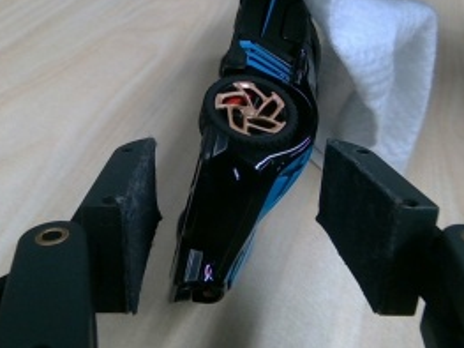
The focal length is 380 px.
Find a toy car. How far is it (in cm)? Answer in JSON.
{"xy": [254, 161], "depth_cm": 7.8}
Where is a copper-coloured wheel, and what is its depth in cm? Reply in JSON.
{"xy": [254, 110], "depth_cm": 8.3}
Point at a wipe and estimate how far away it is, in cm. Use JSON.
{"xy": [371, 46], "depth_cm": 12.2}
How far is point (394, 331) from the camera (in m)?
0.126
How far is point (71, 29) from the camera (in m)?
0.197
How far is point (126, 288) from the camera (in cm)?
7.3
